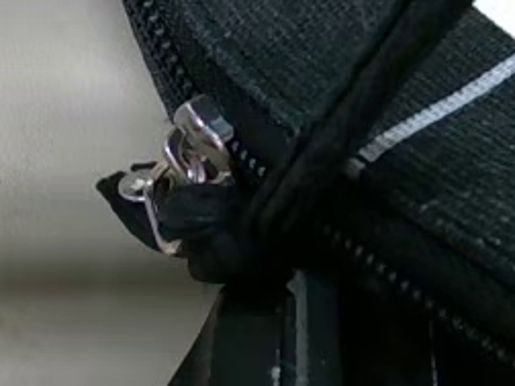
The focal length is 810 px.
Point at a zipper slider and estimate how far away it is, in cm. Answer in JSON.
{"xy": [195, 156], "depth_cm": 8.3}
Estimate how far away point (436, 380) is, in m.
0.076
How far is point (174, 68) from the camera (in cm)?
8.8
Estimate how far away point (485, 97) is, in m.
0.078
